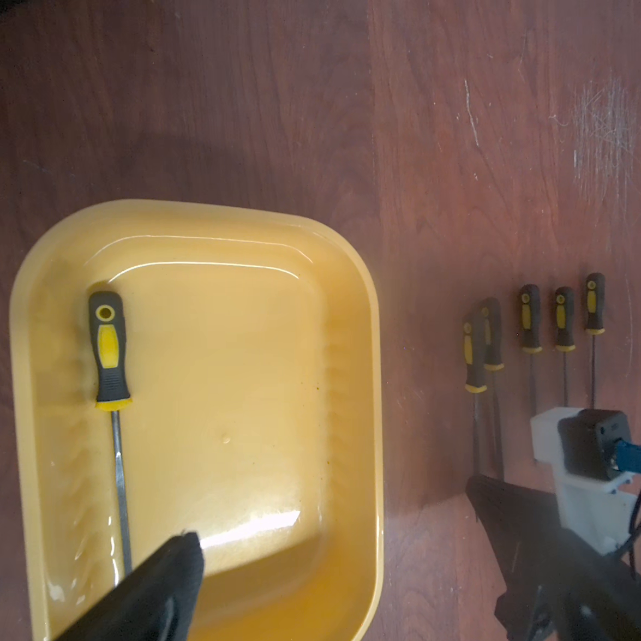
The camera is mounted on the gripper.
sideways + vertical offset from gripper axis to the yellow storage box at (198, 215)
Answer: 8.7 cm to the left, then 5.5 cm up.
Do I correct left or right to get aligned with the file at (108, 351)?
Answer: Left.
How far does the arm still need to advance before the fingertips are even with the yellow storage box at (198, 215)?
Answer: 12.4 cm.
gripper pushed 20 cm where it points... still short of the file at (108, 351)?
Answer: No.
